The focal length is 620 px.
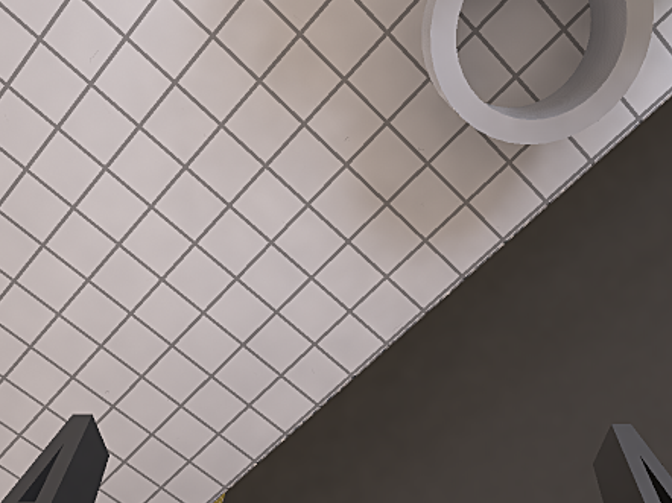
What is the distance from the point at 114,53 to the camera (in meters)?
0.342

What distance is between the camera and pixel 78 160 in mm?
362

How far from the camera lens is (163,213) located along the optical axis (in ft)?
1.215

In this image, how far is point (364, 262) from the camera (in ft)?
1.231

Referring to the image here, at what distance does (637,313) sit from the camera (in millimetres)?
356

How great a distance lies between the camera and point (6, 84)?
35.0 centimetres

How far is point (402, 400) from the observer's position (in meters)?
0.507

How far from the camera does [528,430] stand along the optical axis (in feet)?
1.170

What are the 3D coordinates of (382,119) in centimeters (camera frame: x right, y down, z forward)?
(2.6, -7.2, 34.7)

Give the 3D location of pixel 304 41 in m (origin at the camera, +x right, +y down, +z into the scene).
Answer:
(-0.016, -0.109, 0.336)

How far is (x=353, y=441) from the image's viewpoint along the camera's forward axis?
0.523 m

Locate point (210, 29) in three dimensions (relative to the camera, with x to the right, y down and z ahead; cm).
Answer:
(-6.5, -11.5, 33.6)
